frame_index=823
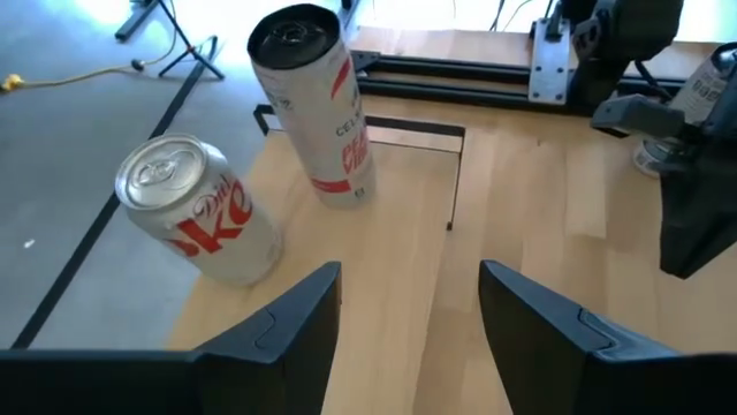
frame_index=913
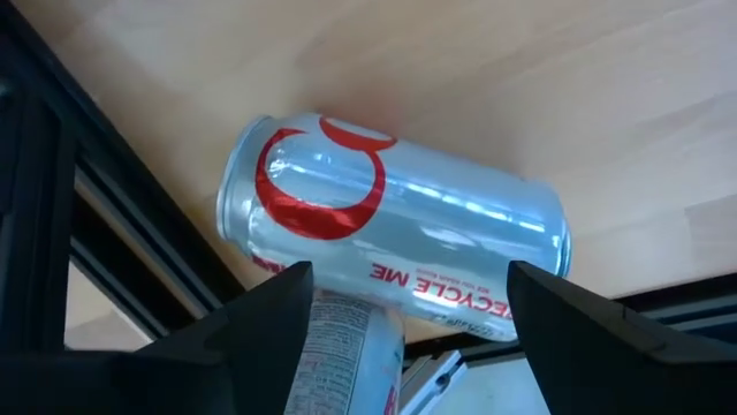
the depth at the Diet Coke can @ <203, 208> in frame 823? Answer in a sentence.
Relative to the camera, the Diet Coke can @ <203, 208> in frame 823 sits at a depth of 223 mm.

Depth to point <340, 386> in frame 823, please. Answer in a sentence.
Point <340, 386> in frame 823 appears at a camera distance of 259 mm.

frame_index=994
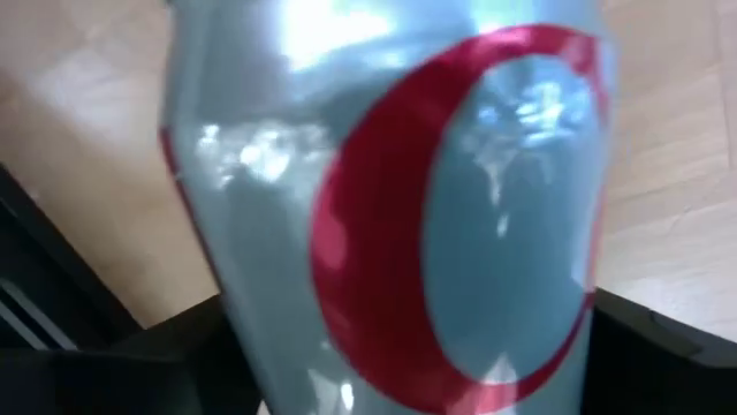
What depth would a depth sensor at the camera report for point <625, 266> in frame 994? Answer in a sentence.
The distance between the lens and point <625, 266> in frame 994 is 114 mm.

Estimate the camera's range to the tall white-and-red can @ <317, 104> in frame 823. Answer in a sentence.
The tall white-and-red can @ <317, 104> in frame 823 appears at a camera distance of 214 mm.

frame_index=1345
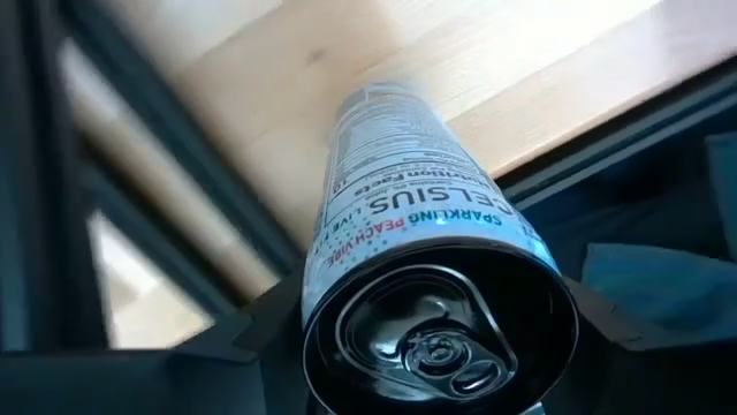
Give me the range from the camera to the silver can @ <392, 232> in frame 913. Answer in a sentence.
Along the camera's viewing axis, the silver can @ <392, 232> in frame 913 is 132 mm out.

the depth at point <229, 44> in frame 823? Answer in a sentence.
The depth of point <229, 44> in frame 823 is 2097 mm.

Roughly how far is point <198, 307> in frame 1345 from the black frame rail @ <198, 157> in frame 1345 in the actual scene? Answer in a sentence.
Between point <198, 307> in frame 1345 and the black frame rail @ <198, 157> in frame 1345, the distance is 109 mm.

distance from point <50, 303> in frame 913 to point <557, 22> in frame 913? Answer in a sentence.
Measured in 3D, the distance from point <50, 303> in frame 913 to point <557, 22> in frame 913 is 244 mm.

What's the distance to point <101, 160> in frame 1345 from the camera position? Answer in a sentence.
Along the camera's viewing axis, point <101, 160> in frame 1345 is 208 mm out.

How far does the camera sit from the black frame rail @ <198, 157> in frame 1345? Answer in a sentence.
The black frame rail @ <198, 157> in frame 1345 sits 213 mm from the camera.

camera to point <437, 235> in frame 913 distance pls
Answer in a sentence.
The range from the camera to point <437, 235> in frame 913 is 132 mm.

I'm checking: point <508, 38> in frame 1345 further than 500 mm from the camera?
no

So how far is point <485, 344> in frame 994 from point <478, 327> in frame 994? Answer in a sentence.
From point <485, 344> in frame 994 to point <478, 327> in frame 994 it is 3 mm.

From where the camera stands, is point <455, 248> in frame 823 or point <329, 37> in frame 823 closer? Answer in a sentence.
Between point <455, 248> in frame 823 and point <329, 37> in frame 823, the lens is nearest to point <329, 37> in frame 823.

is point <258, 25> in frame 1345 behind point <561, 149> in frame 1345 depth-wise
no

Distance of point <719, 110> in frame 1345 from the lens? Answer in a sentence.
In camera coordinates, point <719, 110> in frame 1345 has a depth of 221 mm.

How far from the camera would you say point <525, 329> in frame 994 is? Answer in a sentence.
From the look of it, point <525, 329> in frame 994 is 66 mm from the camera.

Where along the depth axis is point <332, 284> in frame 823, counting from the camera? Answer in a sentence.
Relative to the camera, point <332, 284> in frame 823 sits at a depth of 88 mm.

